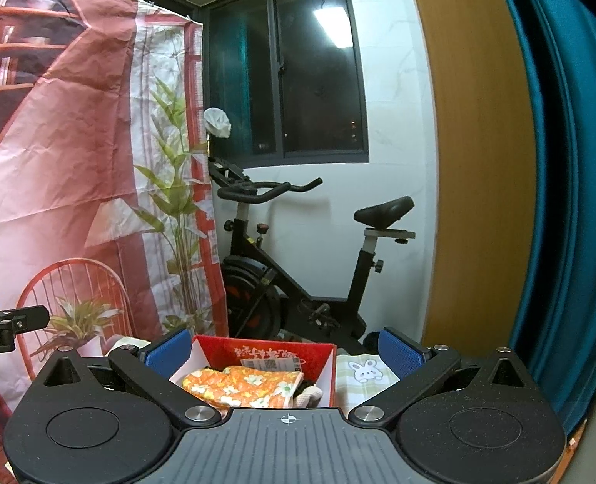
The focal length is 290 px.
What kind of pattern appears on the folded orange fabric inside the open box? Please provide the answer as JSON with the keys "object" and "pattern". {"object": "folded orange fabric", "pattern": "floral"}
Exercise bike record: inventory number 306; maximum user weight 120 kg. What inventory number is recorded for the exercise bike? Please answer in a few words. Inventory number 306
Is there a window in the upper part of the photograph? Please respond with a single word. Yes
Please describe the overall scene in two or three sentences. The photograph shows an indoor room viewed from above a black and grey gripper, with an open red box holding folded fabric just beyond it. A black exercise bike stands against a pale wall beneath a dark window. A printed curtain with plant imagery hangs on the left, while a wooden panel and a teal curtain occupy the right.
The black exercise bike near (283, 278) vs the wooden panel near (476, 166): how much deeper into the scene is the first? 67 centimeters
